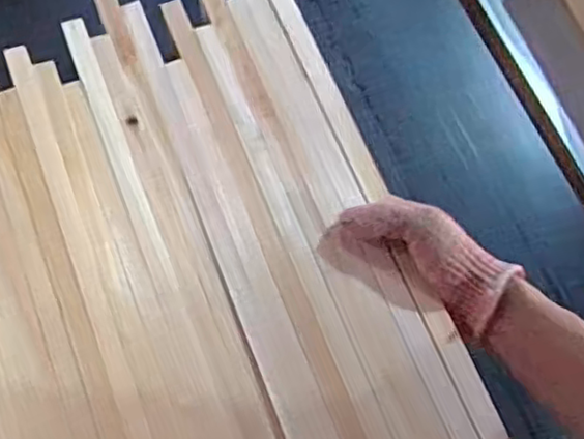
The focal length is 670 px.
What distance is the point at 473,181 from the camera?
685 mm

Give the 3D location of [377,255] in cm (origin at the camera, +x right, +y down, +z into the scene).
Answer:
(6.5, 2.9, 53.4)

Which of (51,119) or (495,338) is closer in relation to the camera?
(495,338)

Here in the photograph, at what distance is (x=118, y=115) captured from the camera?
576mm

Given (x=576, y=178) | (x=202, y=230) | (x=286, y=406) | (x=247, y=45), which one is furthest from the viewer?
(x=576, y=178)

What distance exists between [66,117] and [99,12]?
0.11 m

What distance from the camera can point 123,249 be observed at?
0.53 metres

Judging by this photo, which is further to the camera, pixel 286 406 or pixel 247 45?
pixel 247 45

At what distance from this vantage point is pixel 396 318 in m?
0.52

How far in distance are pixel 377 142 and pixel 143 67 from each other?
0.24 meters

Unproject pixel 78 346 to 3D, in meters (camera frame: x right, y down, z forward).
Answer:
(-0.163, 0.096, 0.491)

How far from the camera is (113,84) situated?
23.18 inches

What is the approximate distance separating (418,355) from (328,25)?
0.39 meters

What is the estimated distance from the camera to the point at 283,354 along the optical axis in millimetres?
503

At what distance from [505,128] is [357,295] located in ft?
0.94

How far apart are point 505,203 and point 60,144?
1.387 feet

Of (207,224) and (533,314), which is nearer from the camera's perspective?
(533,314)

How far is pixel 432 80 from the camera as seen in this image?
2.372ft

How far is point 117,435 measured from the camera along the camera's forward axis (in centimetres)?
46.8

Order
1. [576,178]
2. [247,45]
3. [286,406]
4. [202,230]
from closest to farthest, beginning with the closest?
[286,406] → [202,230] → [247,45] → [576,178]

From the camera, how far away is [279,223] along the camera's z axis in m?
0.55

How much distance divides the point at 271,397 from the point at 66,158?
25.8 cm

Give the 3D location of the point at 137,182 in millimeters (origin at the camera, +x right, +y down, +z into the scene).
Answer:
(-128, -30, 553)
